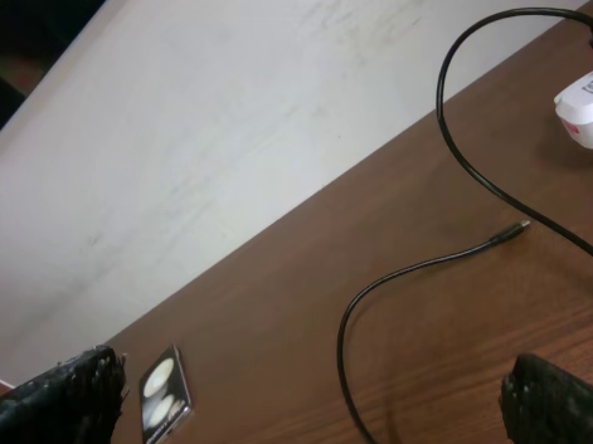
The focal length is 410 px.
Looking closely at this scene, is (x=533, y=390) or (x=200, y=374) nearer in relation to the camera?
(x=533, y=390)

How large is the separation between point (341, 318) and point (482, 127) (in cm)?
26.7

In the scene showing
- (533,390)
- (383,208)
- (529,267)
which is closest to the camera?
(533,390)

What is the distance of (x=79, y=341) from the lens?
88.3 cm

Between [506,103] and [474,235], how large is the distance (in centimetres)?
20.3

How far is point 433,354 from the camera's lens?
28.6 centimetres

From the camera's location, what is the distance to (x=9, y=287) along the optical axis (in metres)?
0.810

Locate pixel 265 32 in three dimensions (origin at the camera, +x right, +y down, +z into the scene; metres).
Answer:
(-0.040, -0.248, 0.532)

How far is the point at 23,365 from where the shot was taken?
3.073 feet

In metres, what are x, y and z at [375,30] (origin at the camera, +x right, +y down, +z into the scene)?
(0.103, -0.248, 0.522)

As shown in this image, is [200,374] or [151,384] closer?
[200,374]

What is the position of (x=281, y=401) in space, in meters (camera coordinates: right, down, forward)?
(-0.013, 0.160, 0.363)

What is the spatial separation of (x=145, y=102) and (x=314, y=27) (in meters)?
0.261

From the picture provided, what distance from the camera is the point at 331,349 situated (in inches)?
14.39

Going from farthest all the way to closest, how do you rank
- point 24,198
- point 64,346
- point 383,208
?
1. point 64,346
2. point 24,198
3. point 383,208

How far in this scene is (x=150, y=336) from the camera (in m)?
0.716

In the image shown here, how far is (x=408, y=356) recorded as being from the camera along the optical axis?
299 mm

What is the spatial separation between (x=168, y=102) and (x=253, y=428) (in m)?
0.445

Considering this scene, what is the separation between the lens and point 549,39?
1.588 feet

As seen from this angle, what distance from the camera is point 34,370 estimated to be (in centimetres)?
94.3

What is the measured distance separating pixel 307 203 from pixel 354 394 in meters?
0.375

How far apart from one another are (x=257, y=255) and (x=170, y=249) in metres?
0.189

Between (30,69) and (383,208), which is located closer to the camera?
(383,208)
